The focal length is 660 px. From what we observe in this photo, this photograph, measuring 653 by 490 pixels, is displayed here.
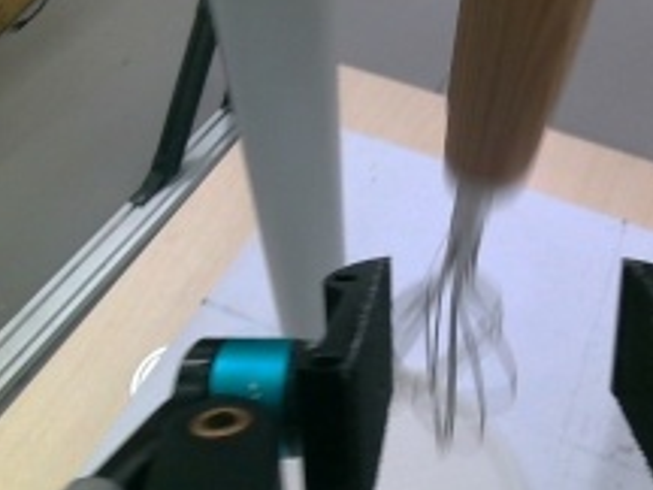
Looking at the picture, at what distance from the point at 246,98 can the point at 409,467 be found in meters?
0.293

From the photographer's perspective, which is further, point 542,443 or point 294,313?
point 542,443

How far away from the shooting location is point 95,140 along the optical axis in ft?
4.772

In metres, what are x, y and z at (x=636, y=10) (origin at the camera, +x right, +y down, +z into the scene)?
(0.858, -0.655, 1.736)

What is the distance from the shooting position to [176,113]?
4.191ft

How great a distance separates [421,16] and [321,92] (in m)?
1.680

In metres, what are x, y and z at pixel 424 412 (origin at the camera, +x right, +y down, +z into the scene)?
(0.059, 0.101, 0.386)

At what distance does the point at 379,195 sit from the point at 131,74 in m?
1.213

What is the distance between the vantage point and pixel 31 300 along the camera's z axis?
46.27 inches

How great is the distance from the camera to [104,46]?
1647 mm

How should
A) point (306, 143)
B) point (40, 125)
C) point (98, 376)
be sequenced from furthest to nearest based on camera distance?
point (40, 125)
point (98, 376)
point (306, 143)

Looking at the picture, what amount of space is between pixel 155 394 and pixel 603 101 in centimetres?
140.6

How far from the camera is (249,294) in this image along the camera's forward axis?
46.3cm

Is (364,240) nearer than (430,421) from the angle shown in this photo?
No

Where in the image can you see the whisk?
[491, 149]

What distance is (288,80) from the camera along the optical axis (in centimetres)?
12.2

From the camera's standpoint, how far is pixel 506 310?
443mm

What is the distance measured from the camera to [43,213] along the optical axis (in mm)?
1338
